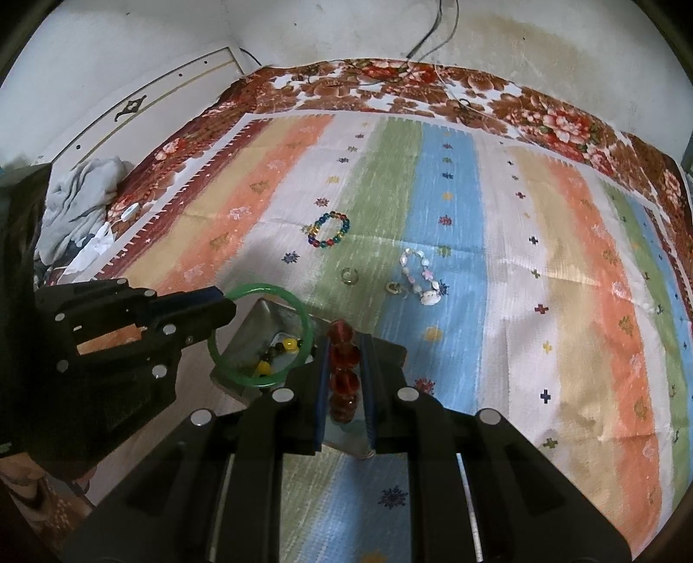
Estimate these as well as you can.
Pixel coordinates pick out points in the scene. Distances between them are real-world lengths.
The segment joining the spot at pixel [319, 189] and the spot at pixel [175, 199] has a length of 31.8 cm.
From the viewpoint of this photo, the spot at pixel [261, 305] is 23.7 cm away.
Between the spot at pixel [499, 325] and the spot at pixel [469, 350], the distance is 5.1 cm.
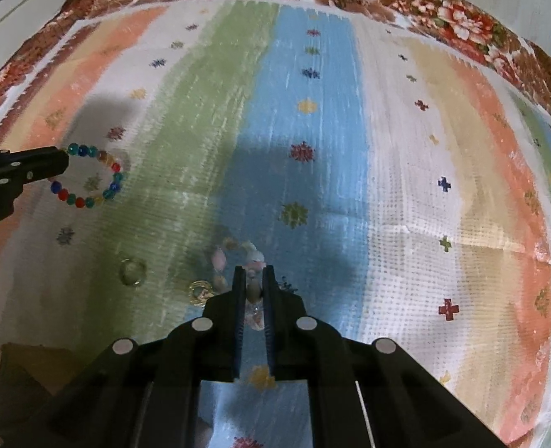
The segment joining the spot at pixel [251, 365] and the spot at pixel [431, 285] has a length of 14.9 cm.
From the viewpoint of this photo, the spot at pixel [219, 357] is 6.9 cm away.
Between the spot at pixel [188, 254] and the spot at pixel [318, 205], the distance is 10.3 cm.
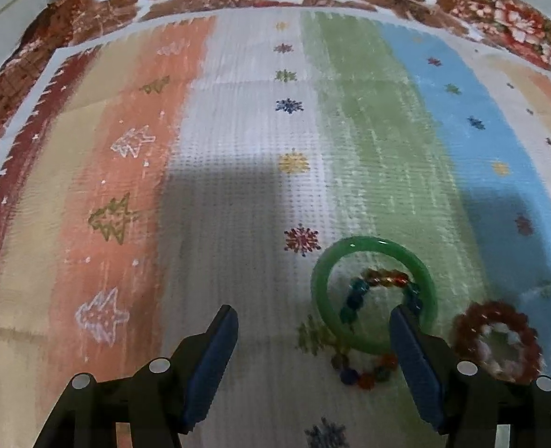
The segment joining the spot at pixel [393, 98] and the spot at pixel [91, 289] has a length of 29.3 cm.
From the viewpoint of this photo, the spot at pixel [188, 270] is 16.6 cm away.
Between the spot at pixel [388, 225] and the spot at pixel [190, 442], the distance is 17.8 cm.
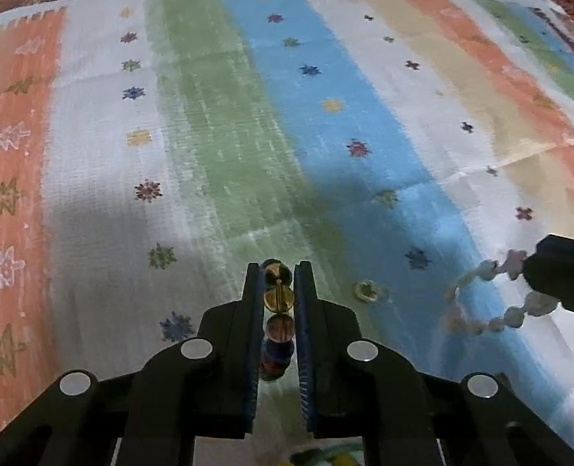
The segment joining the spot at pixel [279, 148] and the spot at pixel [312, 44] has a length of 17.9 cm.
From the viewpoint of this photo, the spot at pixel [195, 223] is 28.9 cm away.
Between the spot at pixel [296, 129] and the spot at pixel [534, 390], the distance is 31.0 cm.
